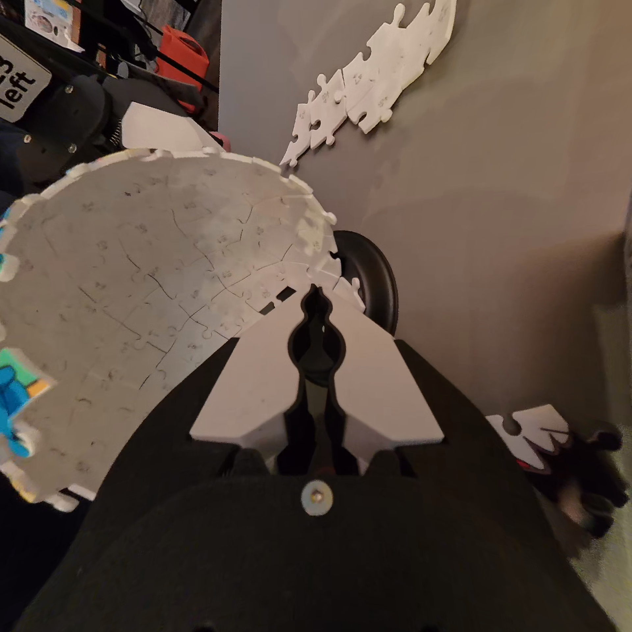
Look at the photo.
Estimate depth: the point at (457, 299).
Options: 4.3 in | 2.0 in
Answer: 4.3 in
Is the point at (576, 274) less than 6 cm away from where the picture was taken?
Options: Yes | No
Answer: No
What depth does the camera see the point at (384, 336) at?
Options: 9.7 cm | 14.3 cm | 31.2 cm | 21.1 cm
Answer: 9.7 cm
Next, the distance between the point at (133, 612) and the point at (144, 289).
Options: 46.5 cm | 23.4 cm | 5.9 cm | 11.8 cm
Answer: 11.8 cm
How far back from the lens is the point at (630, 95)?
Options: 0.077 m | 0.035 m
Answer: 0.077 m
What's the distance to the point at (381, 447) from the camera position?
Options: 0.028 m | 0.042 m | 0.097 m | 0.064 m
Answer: 0.064 m
